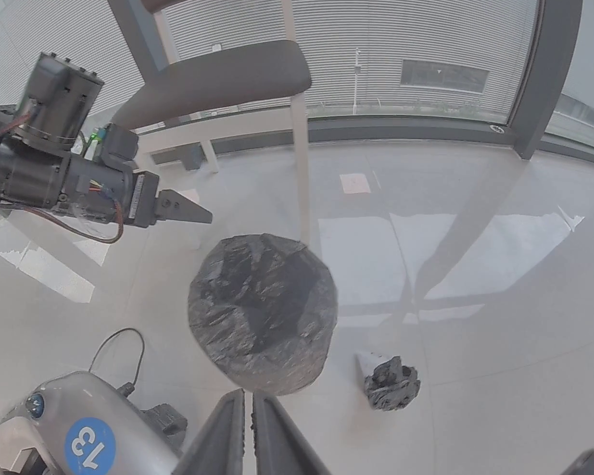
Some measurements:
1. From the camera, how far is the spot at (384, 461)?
39.0 centimetres.
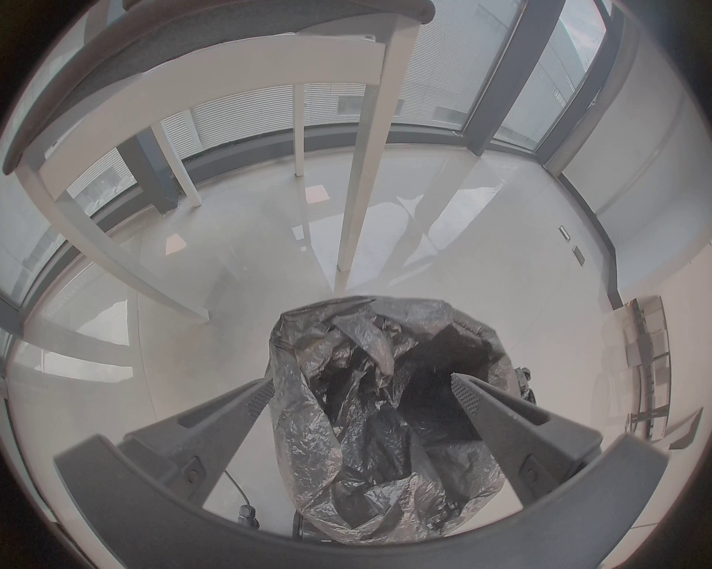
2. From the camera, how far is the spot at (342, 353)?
14.3 centimetres.
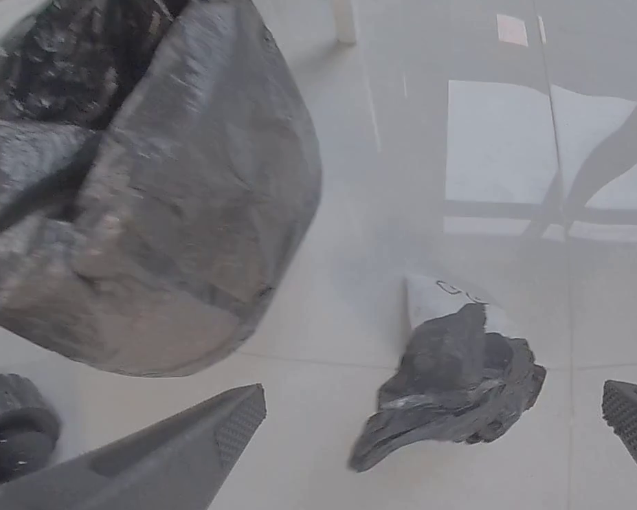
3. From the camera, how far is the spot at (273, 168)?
20.1 centimetres.
